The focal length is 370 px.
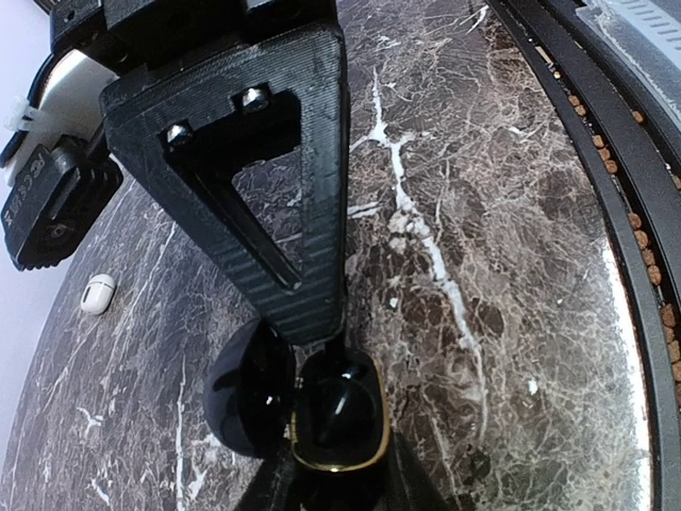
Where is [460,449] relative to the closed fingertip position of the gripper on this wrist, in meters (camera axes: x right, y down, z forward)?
(0.043, 0.014, 0.019)

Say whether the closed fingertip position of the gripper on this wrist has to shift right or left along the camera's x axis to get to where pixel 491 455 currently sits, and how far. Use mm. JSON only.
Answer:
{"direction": "right", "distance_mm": 52}

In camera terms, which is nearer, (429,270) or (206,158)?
(206,158)

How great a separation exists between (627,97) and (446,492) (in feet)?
0.701

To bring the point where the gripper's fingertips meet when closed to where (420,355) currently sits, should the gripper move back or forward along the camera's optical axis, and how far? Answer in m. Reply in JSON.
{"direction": "forward", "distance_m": 0.048}

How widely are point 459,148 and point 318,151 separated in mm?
133

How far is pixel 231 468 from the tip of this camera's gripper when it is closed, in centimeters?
9.7

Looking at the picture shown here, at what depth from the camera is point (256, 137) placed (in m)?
0.104

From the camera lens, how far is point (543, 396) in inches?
4.14

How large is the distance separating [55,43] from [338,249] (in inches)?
3.42

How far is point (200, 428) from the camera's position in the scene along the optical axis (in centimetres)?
18.0

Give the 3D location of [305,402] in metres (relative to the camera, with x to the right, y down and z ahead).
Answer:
(-0.006, 0.035, 0.082)

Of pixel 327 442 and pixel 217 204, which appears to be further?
pixel 217 204

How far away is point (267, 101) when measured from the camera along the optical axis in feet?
0.264

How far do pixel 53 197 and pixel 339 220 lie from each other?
0.315ft

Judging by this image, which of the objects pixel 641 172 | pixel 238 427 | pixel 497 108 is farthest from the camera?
pixel 497 108

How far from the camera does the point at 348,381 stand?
81 mm

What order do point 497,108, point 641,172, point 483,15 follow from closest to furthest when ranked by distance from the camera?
point 641,172, point 497,108, point 483,15

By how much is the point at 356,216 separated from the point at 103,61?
0.152m

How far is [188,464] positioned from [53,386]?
12.08 inches

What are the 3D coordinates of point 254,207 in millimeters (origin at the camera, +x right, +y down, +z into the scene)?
(-57, -37, 266)

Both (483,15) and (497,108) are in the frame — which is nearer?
(497,108)

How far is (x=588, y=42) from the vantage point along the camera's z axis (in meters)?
0.172

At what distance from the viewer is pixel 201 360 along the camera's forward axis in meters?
0.209

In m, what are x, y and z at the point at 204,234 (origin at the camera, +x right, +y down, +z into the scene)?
(-0.032, -0.006, 0.089)

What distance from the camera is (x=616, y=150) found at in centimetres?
13.2

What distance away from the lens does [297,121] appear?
0.101m
